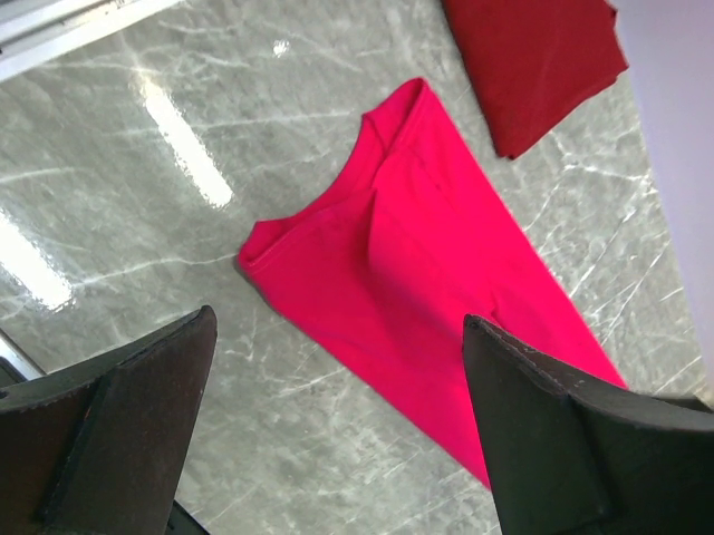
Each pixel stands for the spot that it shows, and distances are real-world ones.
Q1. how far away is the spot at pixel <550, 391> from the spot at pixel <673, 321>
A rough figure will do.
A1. 30 inches

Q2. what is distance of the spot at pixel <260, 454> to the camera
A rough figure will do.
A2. 15 inches

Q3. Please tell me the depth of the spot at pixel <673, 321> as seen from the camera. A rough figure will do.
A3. 27 inches

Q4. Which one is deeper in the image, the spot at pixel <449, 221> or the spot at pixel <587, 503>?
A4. the spot at pixel <449, 221>

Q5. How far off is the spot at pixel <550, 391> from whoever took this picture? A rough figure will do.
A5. 3 inches

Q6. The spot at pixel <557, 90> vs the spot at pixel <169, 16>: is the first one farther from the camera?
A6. yes

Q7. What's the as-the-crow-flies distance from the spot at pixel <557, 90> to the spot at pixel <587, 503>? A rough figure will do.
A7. 20 inches

